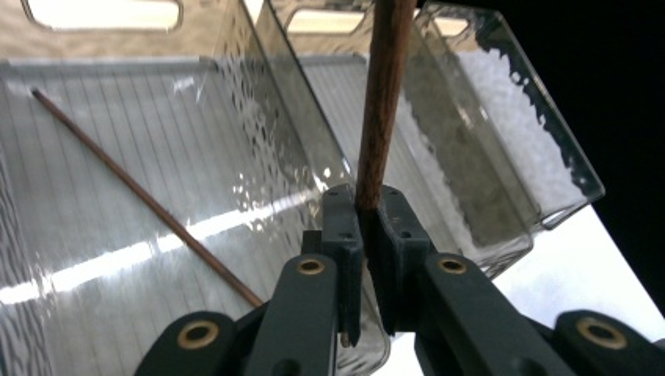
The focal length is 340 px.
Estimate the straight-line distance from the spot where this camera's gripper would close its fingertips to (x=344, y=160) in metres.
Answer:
0.112

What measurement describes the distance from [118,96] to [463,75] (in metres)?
0.303

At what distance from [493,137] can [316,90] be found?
17.7cm

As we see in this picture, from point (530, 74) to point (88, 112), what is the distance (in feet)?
1.535

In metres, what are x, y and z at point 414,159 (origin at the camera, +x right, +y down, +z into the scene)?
(0.089, -0.032, 0.366)

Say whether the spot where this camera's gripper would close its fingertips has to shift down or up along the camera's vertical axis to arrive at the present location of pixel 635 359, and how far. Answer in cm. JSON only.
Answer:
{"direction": "down", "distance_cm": 1.7}

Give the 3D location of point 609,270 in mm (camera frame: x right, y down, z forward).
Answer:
(389, 115, 473)

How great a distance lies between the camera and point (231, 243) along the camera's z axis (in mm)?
243

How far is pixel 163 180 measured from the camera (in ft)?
0.778

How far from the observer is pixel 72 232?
20.2 cm

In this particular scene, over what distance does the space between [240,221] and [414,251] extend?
19.7cm

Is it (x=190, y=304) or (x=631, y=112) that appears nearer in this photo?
(x=190, y=304)

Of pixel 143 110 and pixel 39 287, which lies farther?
pixel 143 110

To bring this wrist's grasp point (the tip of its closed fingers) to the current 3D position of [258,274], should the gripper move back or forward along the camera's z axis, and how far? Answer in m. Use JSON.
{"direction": "forward", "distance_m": 0.129}

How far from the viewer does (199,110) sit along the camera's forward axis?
0.270m

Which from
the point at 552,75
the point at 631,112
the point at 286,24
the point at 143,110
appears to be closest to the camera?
the point at 143,110

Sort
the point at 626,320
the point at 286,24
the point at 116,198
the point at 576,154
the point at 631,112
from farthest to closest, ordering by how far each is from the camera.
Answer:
the point at 631,112 → the point at 626,320 → the point at 576,154 → the point at 286,24 → the point at 116,198

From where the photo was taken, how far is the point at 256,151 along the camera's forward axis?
269mm

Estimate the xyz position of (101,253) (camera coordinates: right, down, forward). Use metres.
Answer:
(-0.140, 0.039, 0.204)

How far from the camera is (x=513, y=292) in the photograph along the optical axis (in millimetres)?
367

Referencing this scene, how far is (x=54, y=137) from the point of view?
0.216 meters

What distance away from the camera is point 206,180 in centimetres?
25.1

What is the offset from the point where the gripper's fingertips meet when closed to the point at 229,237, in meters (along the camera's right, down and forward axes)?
(-0.083, 0.028, 0.130)

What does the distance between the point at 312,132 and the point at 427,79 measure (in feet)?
0.507

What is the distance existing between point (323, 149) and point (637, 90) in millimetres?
964

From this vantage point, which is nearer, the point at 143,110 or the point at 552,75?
the point at 143,110

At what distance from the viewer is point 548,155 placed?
1.396 ft
